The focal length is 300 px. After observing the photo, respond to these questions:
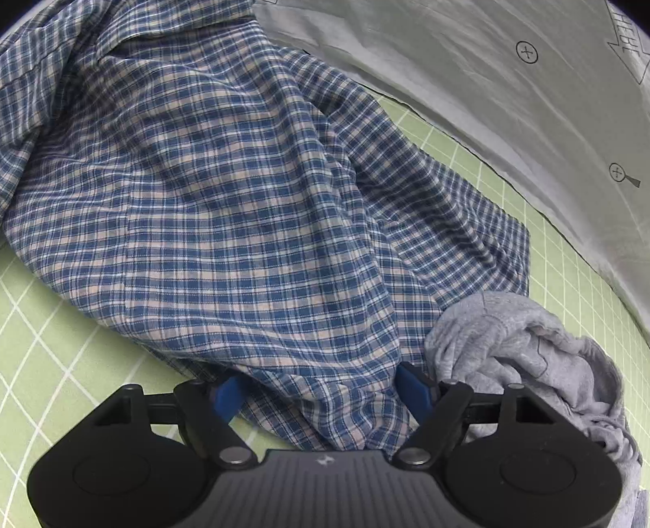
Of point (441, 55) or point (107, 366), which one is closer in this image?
point (107, 366)

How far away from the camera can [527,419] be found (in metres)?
0.07

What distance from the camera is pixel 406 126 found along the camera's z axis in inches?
12.33

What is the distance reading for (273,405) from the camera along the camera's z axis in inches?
5.80

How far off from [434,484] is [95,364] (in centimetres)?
18.2

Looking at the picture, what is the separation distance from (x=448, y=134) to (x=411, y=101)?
0.211 feet

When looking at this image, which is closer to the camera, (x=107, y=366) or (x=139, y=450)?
(x=139, y=450)

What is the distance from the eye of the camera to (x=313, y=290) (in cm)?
15.4

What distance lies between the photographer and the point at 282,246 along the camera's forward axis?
16.0cm

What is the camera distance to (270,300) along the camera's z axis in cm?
15.1

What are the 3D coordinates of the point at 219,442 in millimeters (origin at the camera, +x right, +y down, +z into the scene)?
(-25, 35, 62)

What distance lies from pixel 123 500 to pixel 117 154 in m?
0.19

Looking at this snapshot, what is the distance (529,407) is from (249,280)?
0.14 meters

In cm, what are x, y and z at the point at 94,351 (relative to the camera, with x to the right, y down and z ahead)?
(-13.8, 3.5, 14.2)

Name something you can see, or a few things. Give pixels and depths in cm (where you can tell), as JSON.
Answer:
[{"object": "hoodie", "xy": [528, 349]}, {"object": "blue plaid shirt", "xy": [228, 195], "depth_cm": 15.7}]

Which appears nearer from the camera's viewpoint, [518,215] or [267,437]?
[267,437]

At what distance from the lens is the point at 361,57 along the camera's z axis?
1.025 feet

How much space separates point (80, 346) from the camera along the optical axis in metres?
0.14
